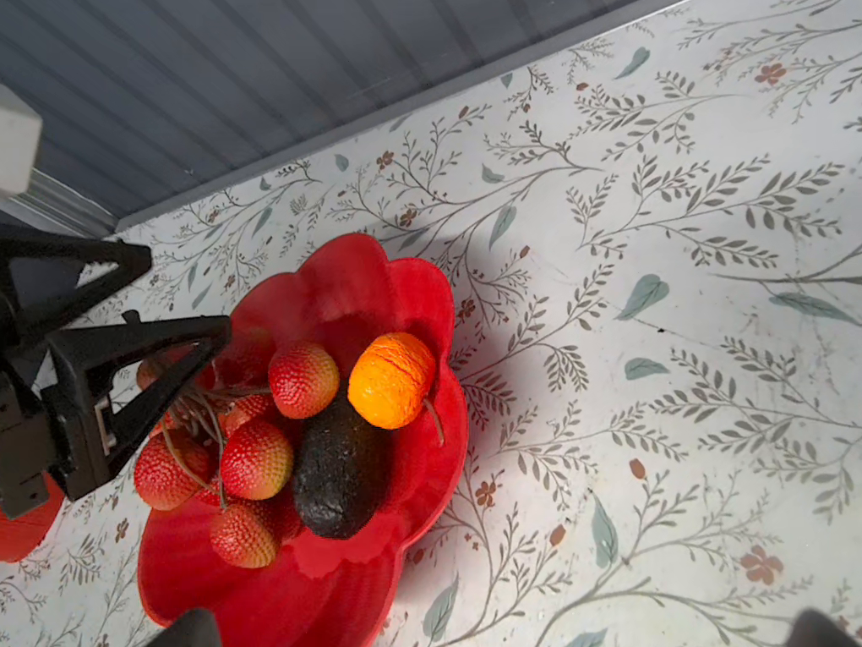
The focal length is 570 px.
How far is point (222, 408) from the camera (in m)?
0.324
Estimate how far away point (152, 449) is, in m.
0.310
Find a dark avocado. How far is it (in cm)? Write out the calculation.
Pixel: (344, 452)
Opposite edges: (295, 461), (387, 472)
Size in the image = √((387 - 295)² + (472 - 461)²) = 93 px
Actual size ≈ 5.0 cm
Distance = focal length · actual size / size in the image = 570 · 5.0 / 93 = 30.6 cm
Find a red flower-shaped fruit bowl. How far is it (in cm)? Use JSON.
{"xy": [299, 614], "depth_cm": 31.9}
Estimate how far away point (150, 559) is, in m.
0.354
